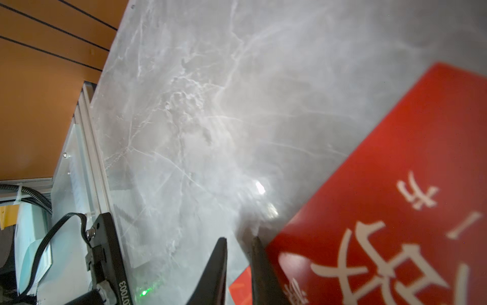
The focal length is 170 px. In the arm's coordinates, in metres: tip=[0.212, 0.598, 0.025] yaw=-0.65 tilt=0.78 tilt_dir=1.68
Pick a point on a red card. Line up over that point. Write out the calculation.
Red card: pixel (384, 239)
Going straight down, the gripper lands at: (246, 241)
Gap right in the image ≈ 0.064 m
Gap up in the image ≈ 0.017 m
Image right, in the arm's axes = (cos(yaw), sin(yaw)) = (cos(-0.65), sin(-0.65)) = (0.796, -0.605)
Image up, in the arm's axes = (-sin(yaw), cos(yaw)) = (0.605, 0.796)
Move = gap right × image right + gap up × image up = 0.064 × (0.796, -0.605) + 0.017 × (0.605, 0.796) = (0.061, -0.025) m
Goal = tip + move = (0.212, 0.598) + (0.061, -0.025) = (0.273, 0.573) m
Distance to move = √(0.061² + (-0.025)²) = 0.066 m
Lined up before the move (within 0.02 m)? 0.066 ≥ 0.02, so no
